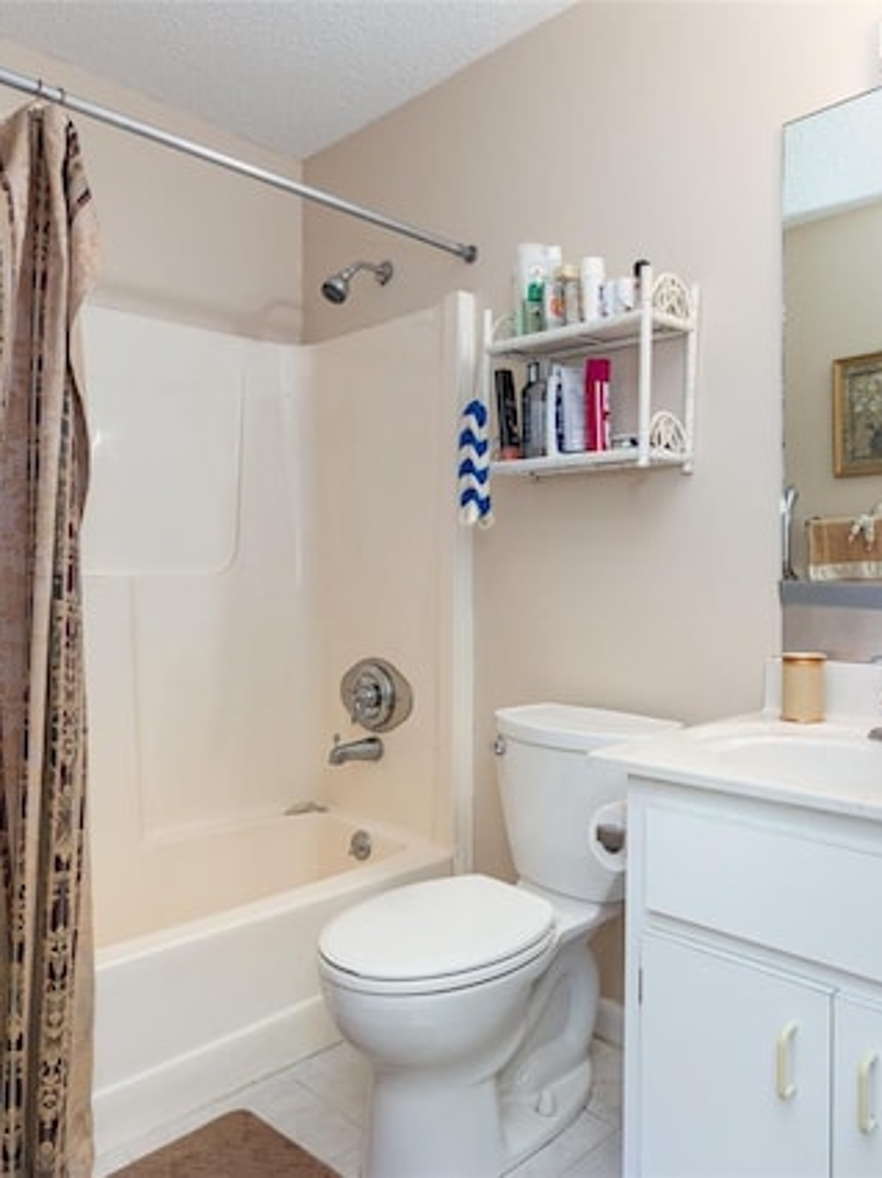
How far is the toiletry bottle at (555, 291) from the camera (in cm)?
183.9
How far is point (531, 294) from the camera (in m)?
1.892
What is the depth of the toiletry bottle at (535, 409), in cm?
187.7
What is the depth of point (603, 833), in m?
1.598
